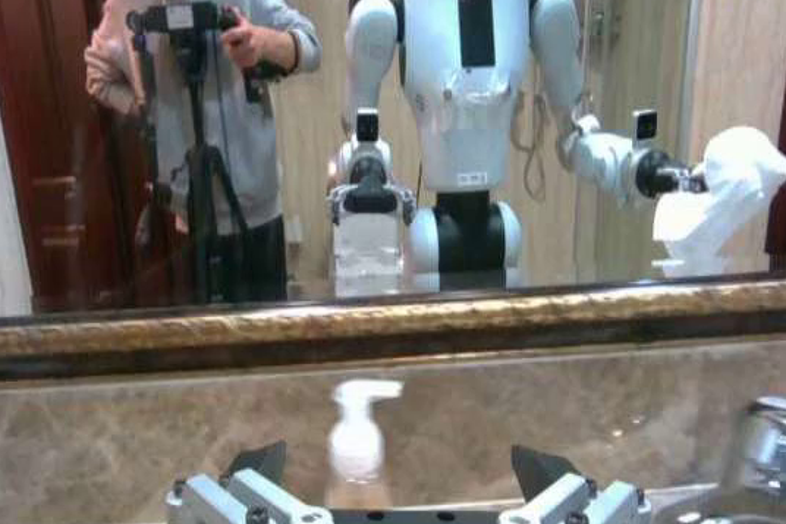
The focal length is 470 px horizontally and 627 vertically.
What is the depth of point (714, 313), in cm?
41.9
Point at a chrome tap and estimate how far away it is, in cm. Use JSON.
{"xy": [758, 514], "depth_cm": 36.1}
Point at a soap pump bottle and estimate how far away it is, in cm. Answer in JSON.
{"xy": [358, 485], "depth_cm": 33.5}
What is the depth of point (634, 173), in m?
0.857
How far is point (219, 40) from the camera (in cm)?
122.2
